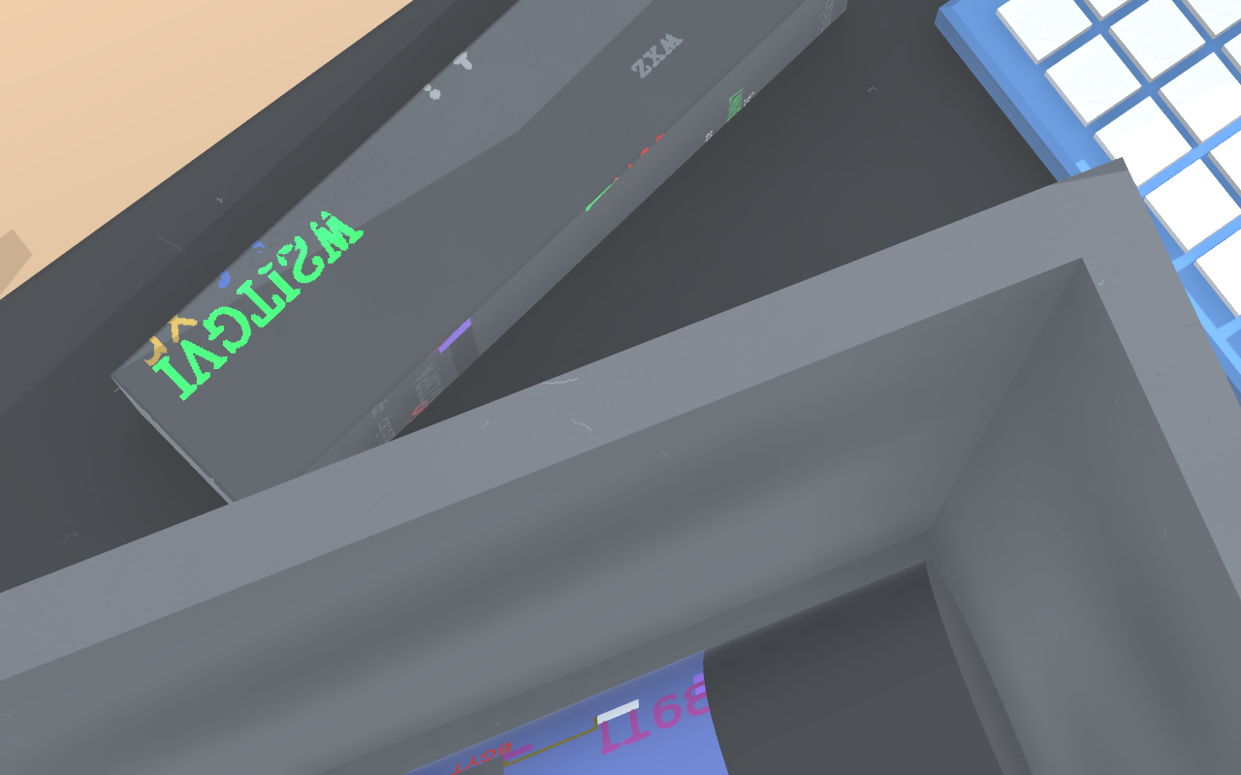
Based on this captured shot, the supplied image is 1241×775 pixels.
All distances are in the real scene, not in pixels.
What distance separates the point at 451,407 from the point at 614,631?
0.081m

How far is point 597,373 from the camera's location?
0.385 metres

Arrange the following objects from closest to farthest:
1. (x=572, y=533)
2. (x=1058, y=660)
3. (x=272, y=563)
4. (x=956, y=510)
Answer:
(x=272, y=563) → (x=572, y=533) → (x=1058, y=660) → (x=956, y=510)

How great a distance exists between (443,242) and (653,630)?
0.099 metres

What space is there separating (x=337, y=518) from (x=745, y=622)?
228 mm

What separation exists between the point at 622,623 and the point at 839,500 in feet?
0.215

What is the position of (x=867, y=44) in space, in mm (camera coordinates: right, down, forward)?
(60, -83, 632)

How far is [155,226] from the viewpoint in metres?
0.622

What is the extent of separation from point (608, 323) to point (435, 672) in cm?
12.6

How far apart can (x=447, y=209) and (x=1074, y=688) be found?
17.8cm

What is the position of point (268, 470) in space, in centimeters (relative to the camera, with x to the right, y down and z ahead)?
(-7.7, 1.8, 57.1)

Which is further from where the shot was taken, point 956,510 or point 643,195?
point 643,195

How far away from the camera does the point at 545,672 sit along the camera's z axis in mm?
576

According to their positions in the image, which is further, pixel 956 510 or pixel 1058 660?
pixel 956 510

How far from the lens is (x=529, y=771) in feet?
1.393

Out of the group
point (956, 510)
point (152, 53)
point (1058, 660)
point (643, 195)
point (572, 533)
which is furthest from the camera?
point (152, 53)

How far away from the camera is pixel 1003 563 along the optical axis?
0.530 metres

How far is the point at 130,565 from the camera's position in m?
0.379

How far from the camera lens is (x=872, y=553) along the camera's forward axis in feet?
1.964

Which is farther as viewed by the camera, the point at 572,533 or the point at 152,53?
the point at 152,53

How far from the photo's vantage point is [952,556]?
582 mm

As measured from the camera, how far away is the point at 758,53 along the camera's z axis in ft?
1.969

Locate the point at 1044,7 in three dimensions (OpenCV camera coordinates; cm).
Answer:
(10.0, -9.0, 61.6)
